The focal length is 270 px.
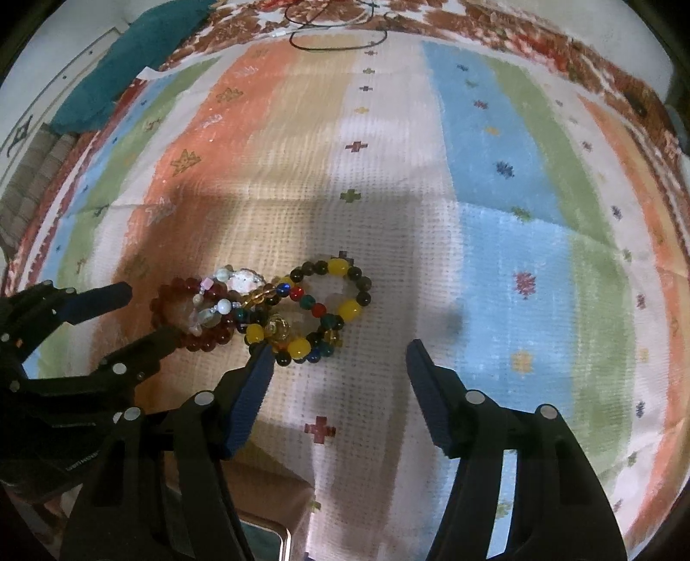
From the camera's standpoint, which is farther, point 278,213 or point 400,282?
point 278,213

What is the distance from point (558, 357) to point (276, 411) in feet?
0.683

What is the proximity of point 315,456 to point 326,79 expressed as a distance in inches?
15.30

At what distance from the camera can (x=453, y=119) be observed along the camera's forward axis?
0.743ft

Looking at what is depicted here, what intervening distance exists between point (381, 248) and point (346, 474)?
6.06 inches

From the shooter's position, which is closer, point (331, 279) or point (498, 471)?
point (498, 471)

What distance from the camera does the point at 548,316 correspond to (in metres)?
0.157

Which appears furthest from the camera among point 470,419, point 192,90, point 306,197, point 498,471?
point 192,90

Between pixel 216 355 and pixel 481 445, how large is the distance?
0.171 meters

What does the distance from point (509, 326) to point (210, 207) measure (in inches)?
10.23

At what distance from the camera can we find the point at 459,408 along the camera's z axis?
71 millimetres

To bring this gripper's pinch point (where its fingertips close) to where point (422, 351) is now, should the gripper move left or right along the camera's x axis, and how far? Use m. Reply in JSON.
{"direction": "right", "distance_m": 0.031}

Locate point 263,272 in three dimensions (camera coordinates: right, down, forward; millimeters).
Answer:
(-58, -8, 187)

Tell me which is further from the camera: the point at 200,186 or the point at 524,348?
the point at 200,186

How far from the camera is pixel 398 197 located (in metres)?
0.194

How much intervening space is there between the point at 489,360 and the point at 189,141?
14.59 inches

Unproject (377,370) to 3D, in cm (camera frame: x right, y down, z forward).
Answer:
(2.1, 5.4, 15.7)

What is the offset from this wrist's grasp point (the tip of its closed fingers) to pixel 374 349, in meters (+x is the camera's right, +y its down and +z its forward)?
(0.018, 0.005, 0.032)

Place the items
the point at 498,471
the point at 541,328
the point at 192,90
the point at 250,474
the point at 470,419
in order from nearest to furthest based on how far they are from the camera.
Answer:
the point at 498,471, the point at 470,419, the point at 250,474, the point at 541,328, the point at 192,90

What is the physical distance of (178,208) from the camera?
8.40 inches

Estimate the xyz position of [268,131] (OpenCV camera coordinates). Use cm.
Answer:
(-7.8, -15.7, 23.7)

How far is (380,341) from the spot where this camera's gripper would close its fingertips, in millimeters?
40

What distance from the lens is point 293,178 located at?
21.2cm

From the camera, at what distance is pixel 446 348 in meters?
0.157

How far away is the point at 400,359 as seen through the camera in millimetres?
158

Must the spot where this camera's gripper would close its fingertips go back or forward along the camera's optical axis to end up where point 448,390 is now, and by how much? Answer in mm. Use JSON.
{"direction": "back", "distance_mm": 50}

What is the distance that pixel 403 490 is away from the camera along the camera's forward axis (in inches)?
4.93
